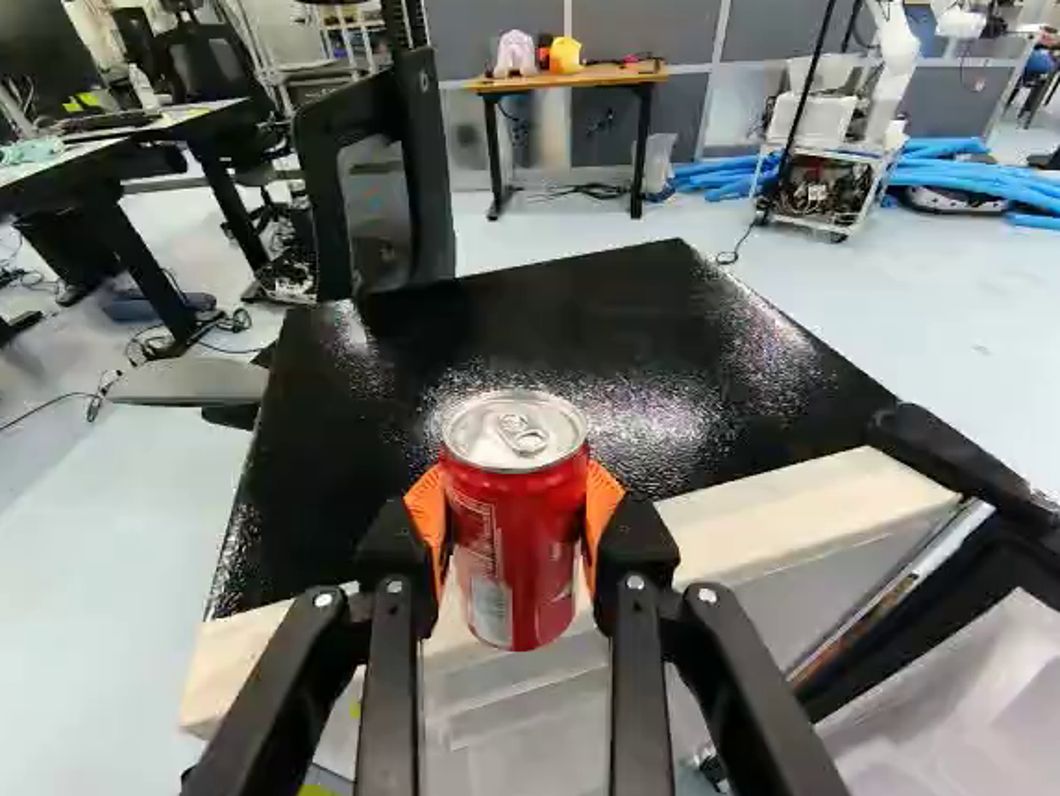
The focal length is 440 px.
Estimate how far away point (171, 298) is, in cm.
172.8
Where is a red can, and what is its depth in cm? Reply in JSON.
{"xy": [517, 445], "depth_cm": 15.8}
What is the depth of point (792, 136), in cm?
209.2
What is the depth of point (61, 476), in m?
1.391
